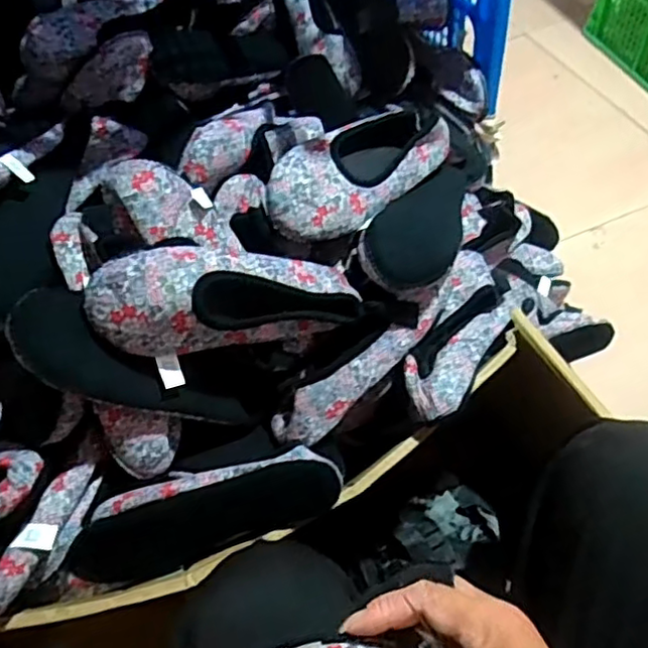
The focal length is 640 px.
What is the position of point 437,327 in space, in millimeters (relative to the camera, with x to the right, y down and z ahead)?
(123, 3, 696)

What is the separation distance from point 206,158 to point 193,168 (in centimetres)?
1.6

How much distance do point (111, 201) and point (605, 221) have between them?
0.934 metres

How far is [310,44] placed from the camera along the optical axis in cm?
90.7

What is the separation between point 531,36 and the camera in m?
1.615

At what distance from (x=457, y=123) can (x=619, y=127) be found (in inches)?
25.62

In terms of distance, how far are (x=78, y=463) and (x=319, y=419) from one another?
0.759 feet

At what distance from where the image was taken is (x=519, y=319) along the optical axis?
0.717 meters

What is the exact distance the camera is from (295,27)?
916 mm

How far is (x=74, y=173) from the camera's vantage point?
74.3 centimetres

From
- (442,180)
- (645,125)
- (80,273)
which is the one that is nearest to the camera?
(80,273)

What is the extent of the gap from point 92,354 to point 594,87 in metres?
1.391

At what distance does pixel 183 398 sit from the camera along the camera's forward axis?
1.996 feet

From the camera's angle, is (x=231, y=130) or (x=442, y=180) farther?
(x=442, y=180)

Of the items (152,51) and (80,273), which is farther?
(152,51)

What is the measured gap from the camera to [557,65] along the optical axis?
154.3cm

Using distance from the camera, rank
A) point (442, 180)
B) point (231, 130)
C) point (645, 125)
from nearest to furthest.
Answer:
point (231, 130) → point (442, 180) → point (645, 125)

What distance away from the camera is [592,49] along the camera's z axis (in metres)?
1.569

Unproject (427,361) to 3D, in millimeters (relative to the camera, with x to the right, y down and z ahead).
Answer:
(109, 39, 678)

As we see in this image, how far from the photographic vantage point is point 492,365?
68.3cm

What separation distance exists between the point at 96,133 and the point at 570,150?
976 millimetres

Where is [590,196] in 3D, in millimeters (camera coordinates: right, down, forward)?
(538, -259, 1294)

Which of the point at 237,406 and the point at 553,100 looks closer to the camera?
the point at 237,406
